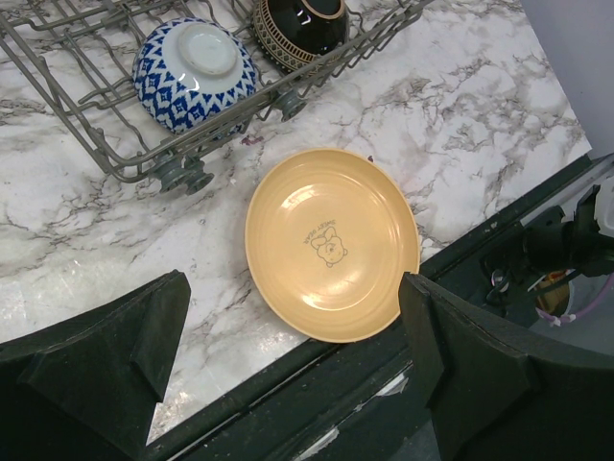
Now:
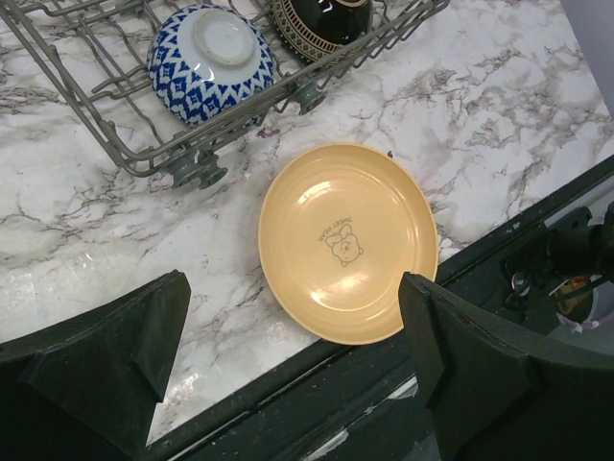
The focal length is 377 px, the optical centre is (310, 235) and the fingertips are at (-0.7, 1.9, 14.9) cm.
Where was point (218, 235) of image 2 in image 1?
[205, 240]
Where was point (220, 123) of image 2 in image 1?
[205, 129]
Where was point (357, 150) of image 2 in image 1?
[339, 155]
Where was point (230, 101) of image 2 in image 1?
[215, 109]
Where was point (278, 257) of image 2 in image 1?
[265, 260]
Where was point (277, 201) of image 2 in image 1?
[263, 205]
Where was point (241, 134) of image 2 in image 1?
[225, 142]
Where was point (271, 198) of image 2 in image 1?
[256, 202]
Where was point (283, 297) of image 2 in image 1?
[271, 298]
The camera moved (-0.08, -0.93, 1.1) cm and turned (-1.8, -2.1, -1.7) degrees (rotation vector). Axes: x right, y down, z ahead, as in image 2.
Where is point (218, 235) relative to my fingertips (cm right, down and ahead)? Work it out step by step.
Match in image 1: (205, 240)
Lens distortion: small
Corrected for the turn = (205, 240) rotated by (1.8, 2.1, 1.7) degrees = (220, 225)
Shift in y = 225 - 235 = -10 px
Pixels from centre = 225 - 235 = -10 px
Depth = (focal length * move down - pixels from centre * move ahead) / shift = (377 * (-0.93) - (-10) * 1.1) / (-10) = (-350.61 - (-11)) / (-10) = -339.61 / (-10) = 34.0 cm
Right of the camera = (x - centre x) * depth / focal length = (218 - 310) * 34.0 / 377 = -8.3 cm
Down from the camera = (y - centre y) * depth / focal length = (235 - 235) * 34.0 / 377 = 0.0 cm
Offset = (right, down, depth) - fingertips = (-8.3, 0.0, 34.0) - (-0.7, 1.9, 14.9) = (-7.6, -1.9, 19.1) cm
Between the fingers? no
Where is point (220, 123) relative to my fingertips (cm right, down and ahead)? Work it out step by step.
Match in image 1: (205, 129)
Lens distortion: small
Corrected for the turn = (205, 129) rotated by (1.8, 2.1, 1.7) degrees = (222, 114)
Shift in y = 114 - 123 = -9 px, too small to triangulate
Estimated depth ~ 27.6 cm
Right of the camera = (x - centre x) * depth / focal length = (220 - 310) * 27.6 / 377 = -6.6 cm
Down from the camera = (y - centre y) * depth / focal length = (123 - 235) * 27.6 / 377 = -8.2 cm
Offset = (right, down, depth) - fingertips = (-6.6, -8.2, 27.6) - (-0.7, 1.9, 14.9) = (-5.9, -10.1, 12.7) cm
Between the fingers? no
